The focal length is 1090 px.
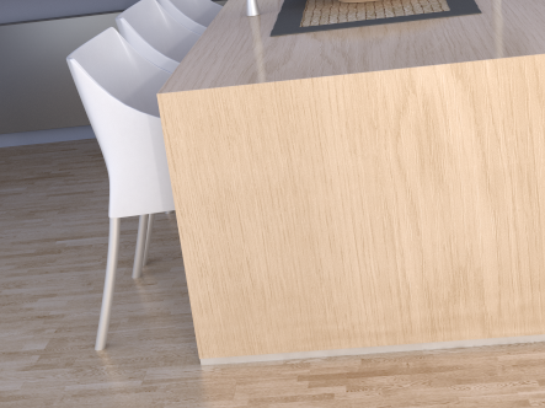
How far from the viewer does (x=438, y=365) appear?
2.65 m

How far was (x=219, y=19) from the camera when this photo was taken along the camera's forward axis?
3.47 metres

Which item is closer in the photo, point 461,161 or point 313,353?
point 461,161

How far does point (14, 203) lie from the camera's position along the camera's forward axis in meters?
4.29

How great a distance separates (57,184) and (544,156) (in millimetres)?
2446

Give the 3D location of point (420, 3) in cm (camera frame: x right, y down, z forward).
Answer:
(44, -61, 327)

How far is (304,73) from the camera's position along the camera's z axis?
8.44 feet

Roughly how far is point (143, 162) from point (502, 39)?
949mm

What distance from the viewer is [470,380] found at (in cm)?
256

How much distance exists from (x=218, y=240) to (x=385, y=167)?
447mm

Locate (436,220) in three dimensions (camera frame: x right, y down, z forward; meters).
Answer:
(0.39, 0.04, 2.61)

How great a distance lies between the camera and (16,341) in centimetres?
308

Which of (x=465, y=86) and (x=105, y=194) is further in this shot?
(x=105, y=194)

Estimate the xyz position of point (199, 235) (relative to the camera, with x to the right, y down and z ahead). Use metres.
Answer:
(-0.18, 0.08, 2.68)

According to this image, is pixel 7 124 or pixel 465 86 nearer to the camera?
pixel 465 86

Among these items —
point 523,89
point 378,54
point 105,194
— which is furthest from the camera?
point 105,194

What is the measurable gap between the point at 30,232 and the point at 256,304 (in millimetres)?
1476

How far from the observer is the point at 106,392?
2727mm

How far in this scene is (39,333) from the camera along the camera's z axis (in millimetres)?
3105

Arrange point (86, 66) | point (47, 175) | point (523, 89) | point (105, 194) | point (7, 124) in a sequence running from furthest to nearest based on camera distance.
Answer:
point (7, 124)
point (47, 175)
point (105, 194)
point (86, 66)
point (523, 89)

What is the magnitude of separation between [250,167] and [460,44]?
0.60m

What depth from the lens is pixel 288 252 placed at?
8.76 feet

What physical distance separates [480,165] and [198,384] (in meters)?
0.87
